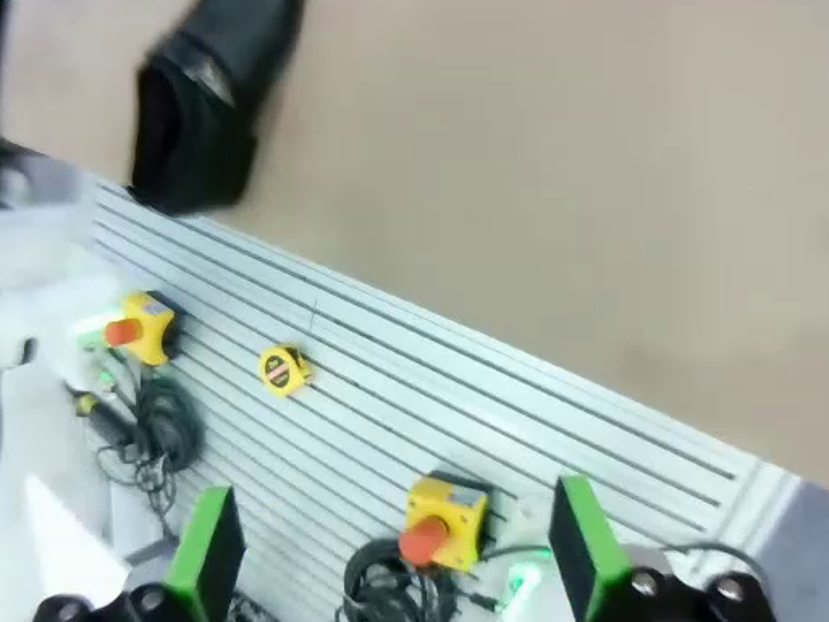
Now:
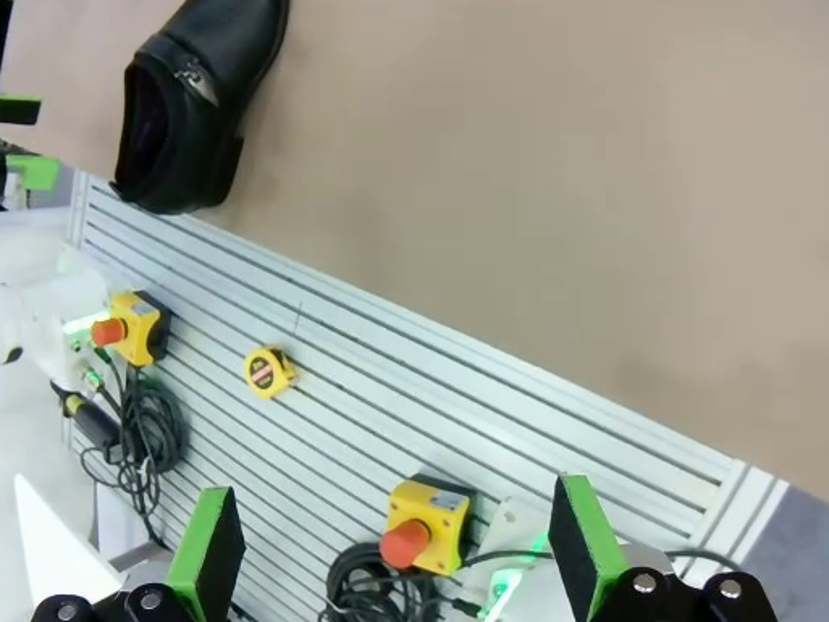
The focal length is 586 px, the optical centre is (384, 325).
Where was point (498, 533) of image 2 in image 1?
[515, 529]
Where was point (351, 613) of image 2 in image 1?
[369, 608]
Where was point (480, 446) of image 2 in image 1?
[497, 442]
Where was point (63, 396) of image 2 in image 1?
[77, 396]
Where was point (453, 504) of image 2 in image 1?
[471, 501]
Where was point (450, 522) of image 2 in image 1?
[467, 518]
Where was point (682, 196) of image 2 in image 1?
[700, 197]
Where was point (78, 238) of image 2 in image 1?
[88, 238]
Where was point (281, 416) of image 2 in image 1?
[298, 413]
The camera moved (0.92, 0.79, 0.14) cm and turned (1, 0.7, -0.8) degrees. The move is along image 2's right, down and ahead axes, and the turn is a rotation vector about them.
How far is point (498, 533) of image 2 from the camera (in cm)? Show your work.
Match in image 1: (515, 529)
Lens distortion: too large to triangulate
Estimated depth ≈ 55.8 cm
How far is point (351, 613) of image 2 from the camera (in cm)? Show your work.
Match in image 1: (369, 608)
Lens distortion: too large to triangulate
Estimated depth ≈ 65.2 cm
